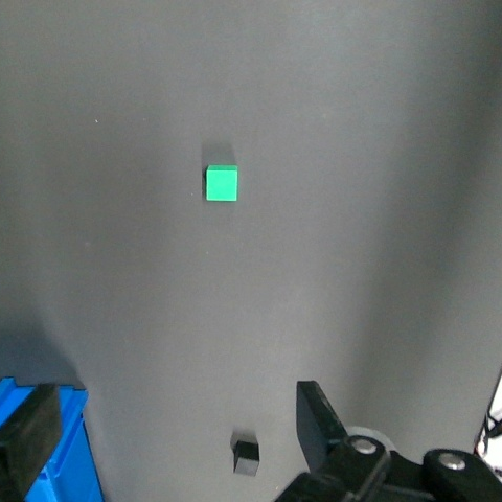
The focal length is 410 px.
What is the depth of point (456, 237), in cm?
49.9
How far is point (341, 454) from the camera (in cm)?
10.2
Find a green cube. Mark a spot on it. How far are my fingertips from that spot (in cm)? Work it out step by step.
Where the fingertips would meet: pixel (179, 408), depth ≈ 16.4 cm
Green cube: pixel (221, 177), depth ≈ 46.4 cm
Ahead = object depth − fingertip depth = 46.4 − 16.4 = 30.0 cm
Right of the fingertips ≈ 2.9 cm
Down from the fingertips ≈ -15.2 cm
Straight-line distance = √(ahead² + right² + down²) = √(30.0² + 2.9² + (-15.2)²) = 33.8 cm
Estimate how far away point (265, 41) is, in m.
0.433
